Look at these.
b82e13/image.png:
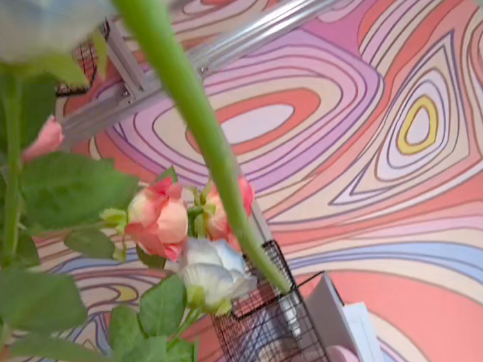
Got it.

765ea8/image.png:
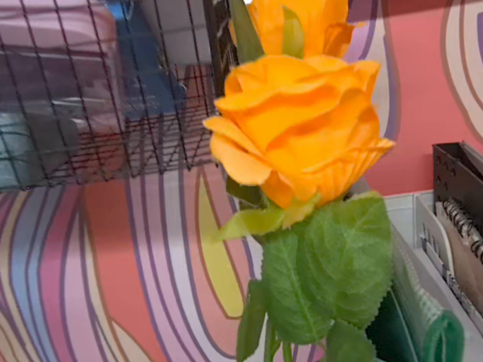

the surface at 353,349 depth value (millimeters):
168
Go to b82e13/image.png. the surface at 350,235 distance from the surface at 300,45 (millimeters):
350
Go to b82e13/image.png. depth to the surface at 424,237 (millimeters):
635
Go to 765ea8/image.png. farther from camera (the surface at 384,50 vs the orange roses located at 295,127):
surface at 384,50
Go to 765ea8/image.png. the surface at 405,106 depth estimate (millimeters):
391
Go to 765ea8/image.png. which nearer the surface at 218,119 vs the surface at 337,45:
surface at 218,119
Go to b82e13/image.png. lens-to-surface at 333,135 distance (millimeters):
747
